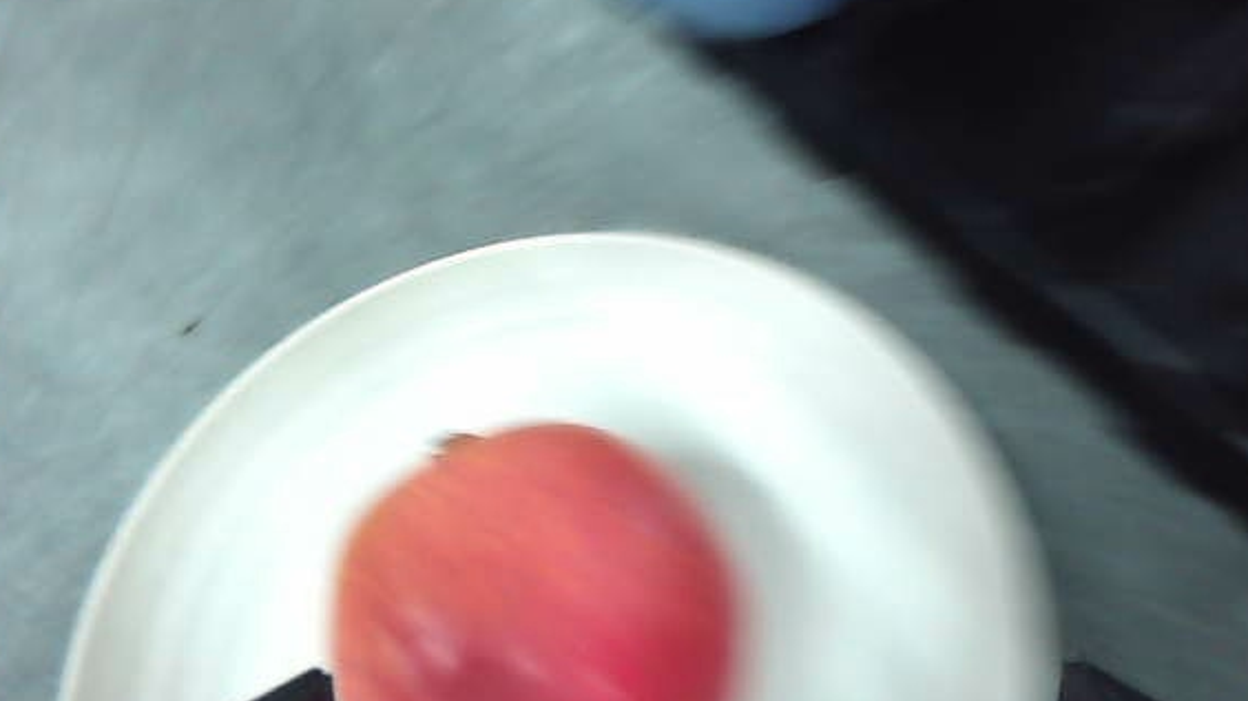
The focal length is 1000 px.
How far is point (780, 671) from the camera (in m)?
0.218
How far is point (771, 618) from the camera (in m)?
0.223
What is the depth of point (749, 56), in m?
0.259
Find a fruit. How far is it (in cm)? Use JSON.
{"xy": [534, 600], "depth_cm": 15.4}
